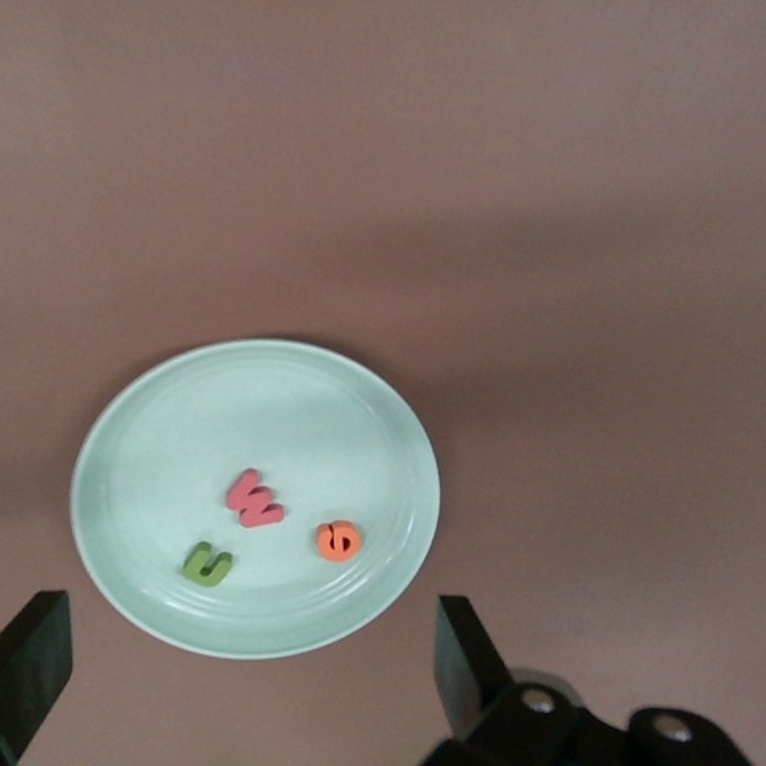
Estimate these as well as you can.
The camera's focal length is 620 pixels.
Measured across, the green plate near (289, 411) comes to 20 centimeters.
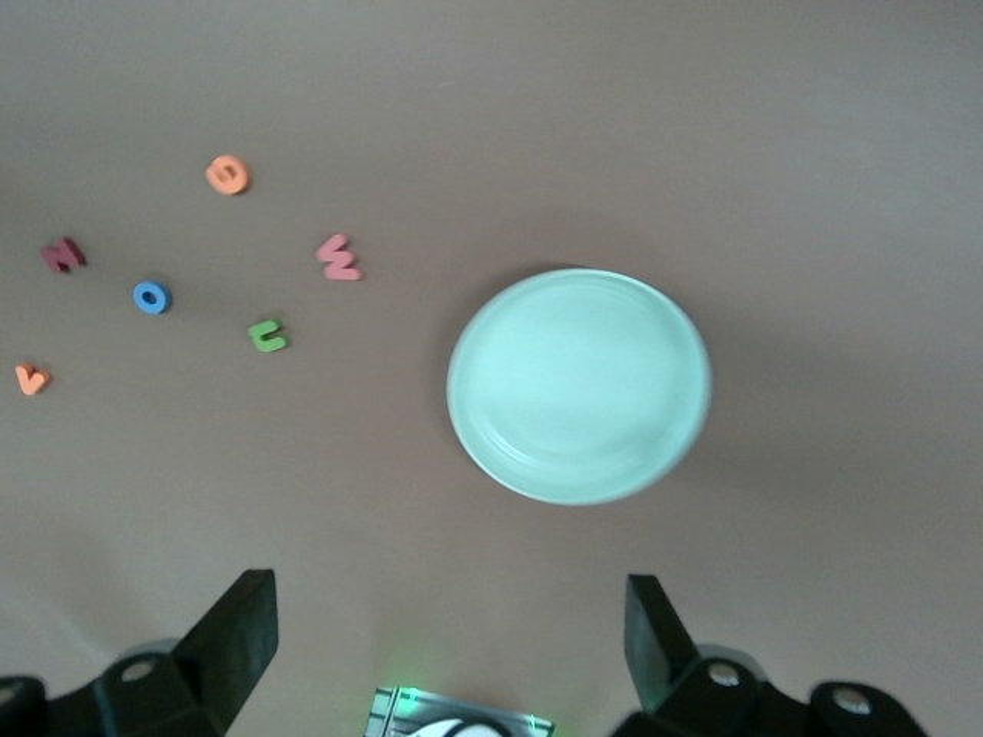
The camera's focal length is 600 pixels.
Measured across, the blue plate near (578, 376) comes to 20 centimeters.
